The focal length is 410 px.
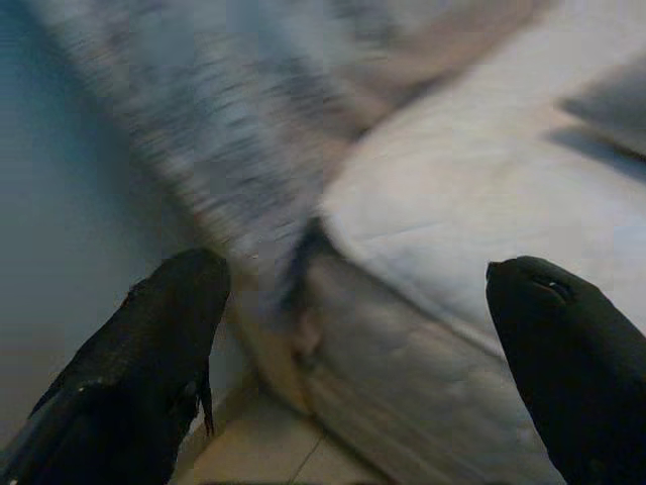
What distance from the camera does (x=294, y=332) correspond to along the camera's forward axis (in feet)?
1.595

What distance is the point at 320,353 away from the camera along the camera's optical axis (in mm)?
492

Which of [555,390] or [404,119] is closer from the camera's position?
[555,390]

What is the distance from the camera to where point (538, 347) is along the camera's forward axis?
0.079 m

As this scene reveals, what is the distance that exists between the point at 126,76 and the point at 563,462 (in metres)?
0.341

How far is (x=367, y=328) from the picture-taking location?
399mm

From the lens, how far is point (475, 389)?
351 mm

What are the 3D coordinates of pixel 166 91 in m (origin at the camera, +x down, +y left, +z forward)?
(-0.120, 0.124, 0.325)

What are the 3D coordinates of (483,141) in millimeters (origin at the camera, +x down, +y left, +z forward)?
(-103, -161, 416)

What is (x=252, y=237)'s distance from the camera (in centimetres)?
38.2

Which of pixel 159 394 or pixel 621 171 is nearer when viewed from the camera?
pixel 159 394

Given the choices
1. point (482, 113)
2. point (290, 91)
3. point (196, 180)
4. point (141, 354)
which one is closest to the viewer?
point (141, 354)

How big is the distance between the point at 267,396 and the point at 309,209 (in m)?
0.533

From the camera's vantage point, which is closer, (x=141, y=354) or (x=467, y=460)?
(x=141, y=354)

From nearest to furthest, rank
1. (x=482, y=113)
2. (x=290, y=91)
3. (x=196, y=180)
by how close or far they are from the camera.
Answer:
(x=196, y=180)
(x=290, y=91)
(x=482, y=113)

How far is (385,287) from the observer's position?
1.199 ft

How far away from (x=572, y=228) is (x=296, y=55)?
0.953 ft

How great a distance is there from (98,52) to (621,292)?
0.407 m

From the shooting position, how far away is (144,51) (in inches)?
12.24

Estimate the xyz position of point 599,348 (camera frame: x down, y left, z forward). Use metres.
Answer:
(0.016, -0.043, 0.065)

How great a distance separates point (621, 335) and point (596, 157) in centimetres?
37.1

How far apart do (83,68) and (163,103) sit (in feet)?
0.186

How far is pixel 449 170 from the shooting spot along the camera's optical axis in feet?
1.304
